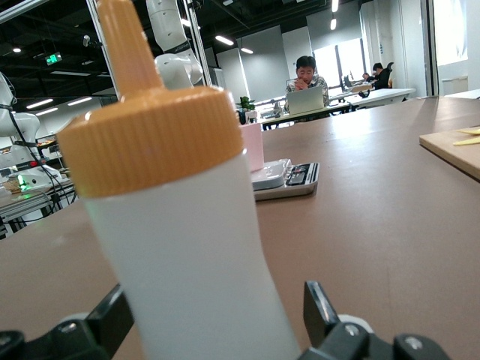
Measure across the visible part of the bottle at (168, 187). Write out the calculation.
Actual size ≈ 4.5 cm
Edge pixels: (87, 211), (247, 165)
Apparent size = √((247 - 87)² + (211 - 165)²) = 166 px
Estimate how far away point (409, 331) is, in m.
0.175
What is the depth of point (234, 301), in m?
0.091
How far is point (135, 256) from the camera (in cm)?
7.7
